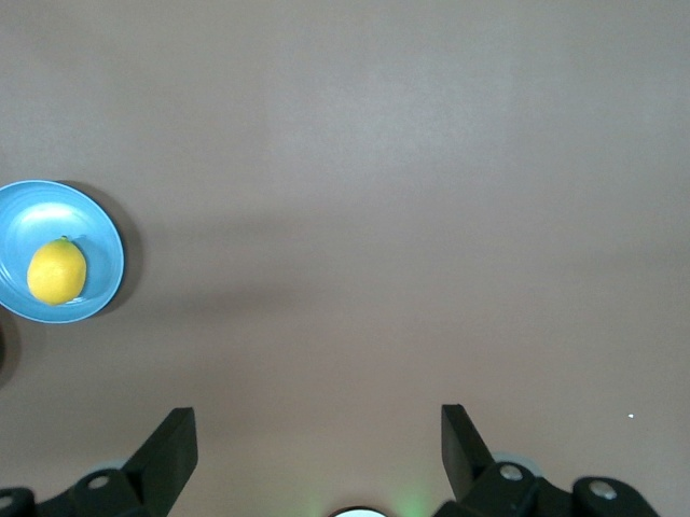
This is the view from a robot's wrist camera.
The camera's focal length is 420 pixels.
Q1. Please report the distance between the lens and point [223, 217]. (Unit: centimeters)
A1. 58.4 cm.

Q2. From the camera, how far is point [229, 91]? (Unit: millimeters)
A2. The depth is 547 mm.

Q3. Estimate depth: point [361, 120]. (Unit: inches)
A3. Around 22.2 in.

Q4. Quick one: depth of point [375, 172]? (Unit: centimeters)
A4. It's roughly 58.1 cm from the lens.

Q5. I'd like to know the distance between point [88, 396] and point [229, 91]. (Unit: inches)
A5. Best guess: 19.8 in.

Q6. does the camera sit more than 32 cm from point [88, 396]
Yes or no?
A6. Yes.

